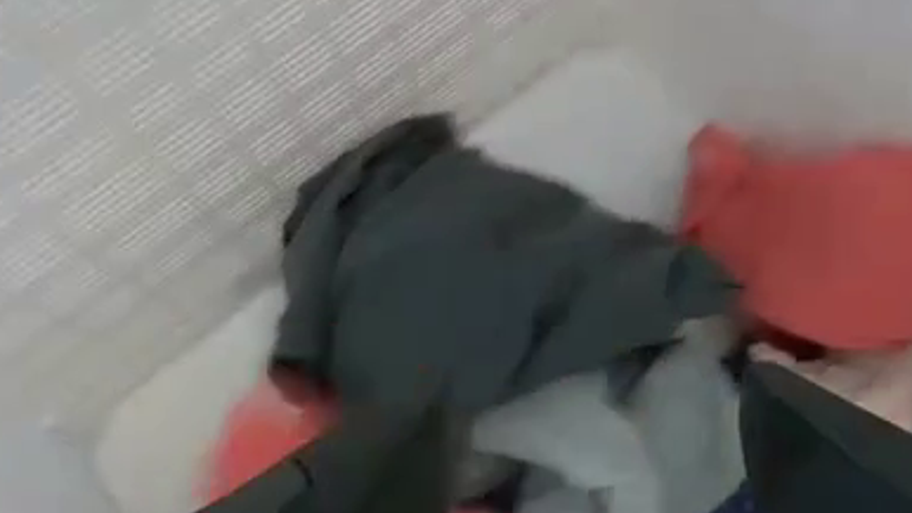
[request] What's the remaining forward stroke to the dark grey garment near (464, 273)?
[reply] About 6.2 inches
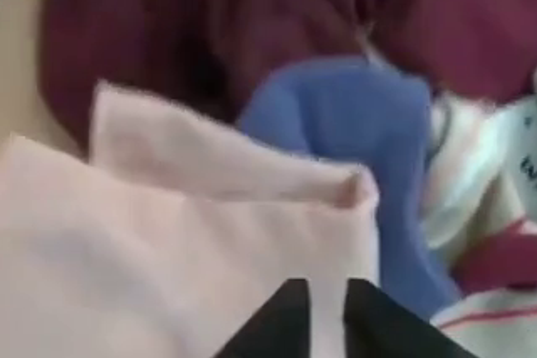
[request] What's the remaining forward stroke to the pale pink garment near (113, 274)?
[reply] About 1.9 inches
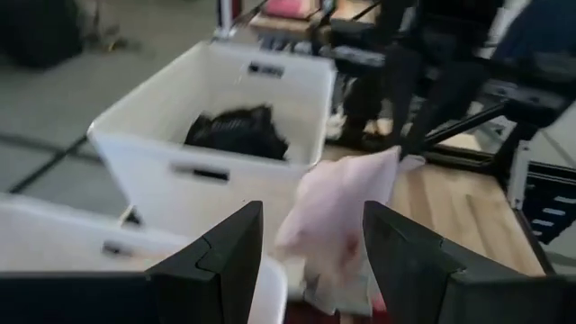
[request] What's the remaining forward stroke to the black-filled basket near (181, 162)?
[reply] About 10.5 inches
